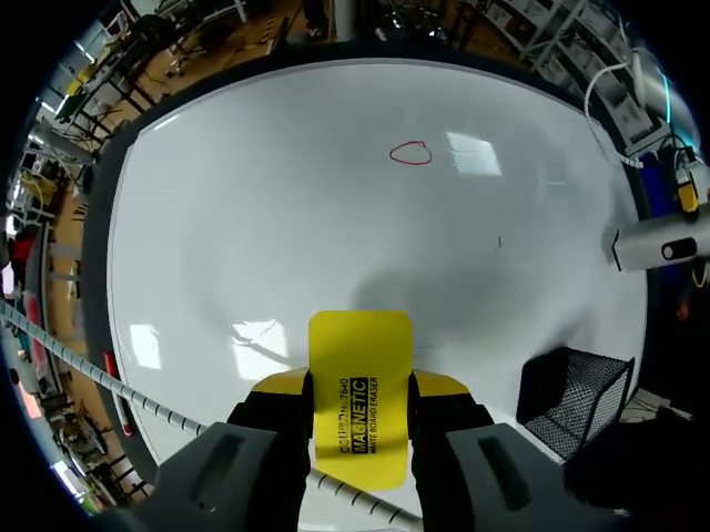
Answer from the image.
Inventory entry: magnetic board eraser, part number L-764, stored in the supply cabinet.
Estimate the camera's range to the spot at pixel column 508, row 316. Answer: 17.3 centimeters
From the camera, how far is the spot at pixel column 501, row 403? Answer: 16.6 centimeters
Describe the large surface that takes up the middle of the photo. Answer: It is a glossy white board with rounded-looking edges and a dark border.
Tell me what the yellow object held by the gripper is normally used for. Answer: It is normally used for wiping marker off a whiteboard.
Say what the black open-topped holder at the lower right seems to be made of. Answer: It seems to be made of metal mesh.
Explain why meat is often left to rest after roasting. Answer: Resting helps the meat keep more of its juices when it is cut.
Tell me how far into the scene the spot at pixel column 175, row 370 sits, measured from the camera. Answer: 16.2 centimeters
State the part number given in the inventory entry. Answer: The part number is L-764.
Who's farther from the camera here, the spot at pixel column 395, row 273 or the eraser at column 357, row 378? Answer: the spot at pixel column 395, row 273
